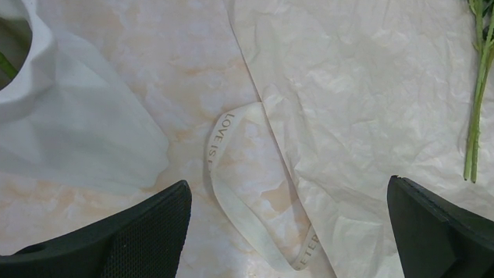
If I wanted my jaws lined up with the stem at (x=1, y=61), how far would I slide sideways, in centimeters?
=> 13 to the left
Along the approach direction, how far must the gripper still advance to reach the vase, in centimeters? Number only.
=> 2
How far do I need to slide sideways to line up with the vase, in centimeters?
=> 11 to the left
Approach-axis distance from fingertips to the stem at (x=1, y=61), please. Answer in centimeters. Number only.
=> 4
